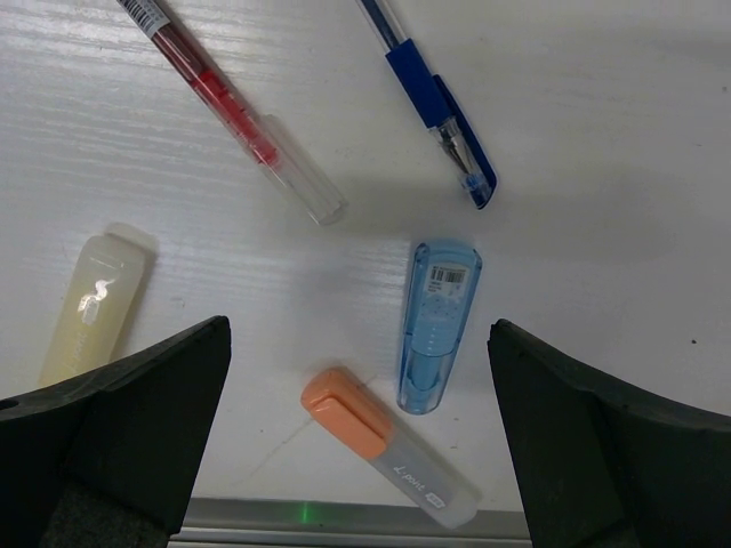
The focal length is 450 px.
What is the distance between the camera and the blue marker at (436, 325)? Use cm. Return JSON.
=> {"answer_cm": 18.6}
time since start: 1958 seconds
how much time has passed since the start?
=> 1958 seconds
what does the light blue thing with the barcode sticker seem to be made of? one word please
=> plastic
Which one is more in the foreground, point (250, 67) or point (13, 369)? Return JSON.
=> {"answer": "point (250, 67)"}
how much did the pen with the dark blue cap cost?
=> i can't tell its price from the photo.
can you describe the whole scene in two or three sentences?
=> a few stationery items are spread out on a white surface, including a red pen, a blue capped pen, a highlighter with an orange cap, a pale yellow item and a clear blue plastic item. two dark gripper fingers poke in from the lower left and right. a metallic strip runs along the bottom with a small green glow on it.
